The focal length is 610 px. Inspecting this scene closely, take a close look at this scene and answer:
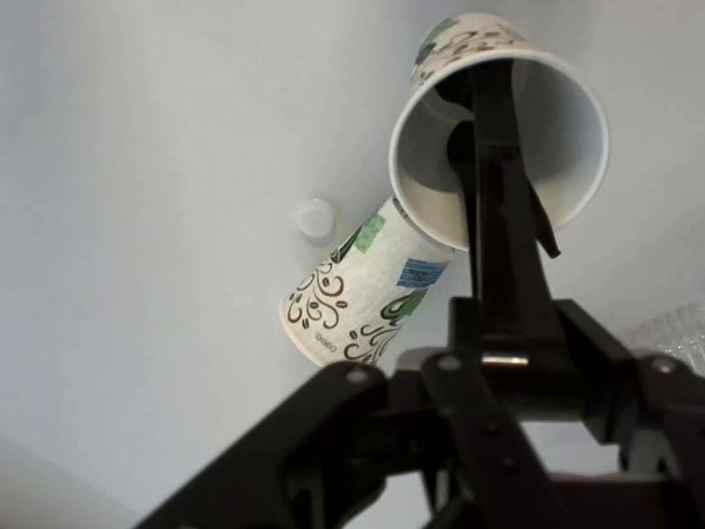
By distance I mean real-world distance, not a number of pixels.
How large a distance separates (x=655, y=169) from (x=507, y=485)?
0.399 metres

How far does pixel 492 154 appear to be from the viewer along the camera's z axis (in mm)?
212

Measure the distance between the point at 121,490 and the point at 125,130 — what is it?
41.7 centimetres

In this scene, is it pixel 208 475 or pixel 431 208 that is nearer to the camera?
pixel 208 475

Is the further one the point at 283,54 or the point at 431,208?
the point at 283,54

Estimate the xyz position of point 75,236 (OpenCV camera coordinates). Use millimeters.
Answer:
(-209, -21, 485)

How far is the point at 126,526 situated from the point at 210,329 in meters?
0.327

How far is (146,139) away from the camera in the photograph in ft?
1.423

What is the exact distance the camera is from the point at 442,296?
49.0 centimetres

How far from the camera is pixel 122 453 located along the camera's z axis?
634 millimetres

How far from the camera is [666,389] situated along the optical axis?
11.4 cm

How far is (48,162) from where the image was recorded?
450mm

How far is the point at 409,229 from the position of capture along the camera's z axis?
1.307 feet

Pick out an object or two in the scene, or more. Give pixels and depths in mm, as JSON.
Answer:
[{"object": "open cup", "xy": [571, 137], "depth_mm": 248}]

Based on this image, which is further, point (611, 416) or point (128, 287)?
point (128, 287)

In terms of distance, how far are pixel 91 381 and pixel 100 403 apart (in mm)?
30

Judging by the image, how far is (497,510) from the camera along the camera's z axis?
0.077 m

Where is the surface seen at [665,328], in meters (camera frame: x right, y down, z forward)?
(0.255, 0.052, 0.483)
